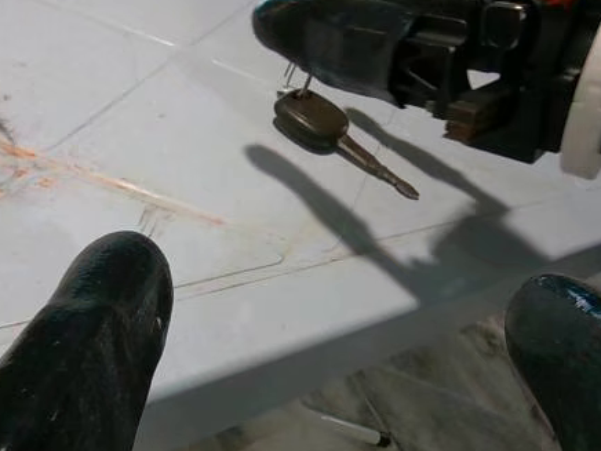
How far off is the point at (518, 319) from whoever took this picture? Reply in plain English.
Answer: Looking through the camera, the point at (518, 319) is about 9.9cm away.
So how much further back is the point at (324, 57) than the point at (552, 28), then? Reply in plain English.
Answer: Relative to the camera, the point at (324, 57) is deeper than the point at (552, 28) by 3.7cm.
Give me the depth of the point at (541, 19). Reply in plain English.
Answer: From the lens, the point at (541, 19) is about 15.5cm away.
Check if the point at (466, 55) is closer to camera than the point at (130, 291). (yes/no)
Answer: no
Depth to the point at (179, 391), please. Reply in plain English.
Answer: Along the camera's viewing axis, the point at (179, 391) is 15.0cm out.
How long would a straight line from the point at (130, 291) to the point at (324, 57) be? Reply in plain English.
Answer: The distance from the point at (130, 291) to the point at (324, 57) is 13.0cm.
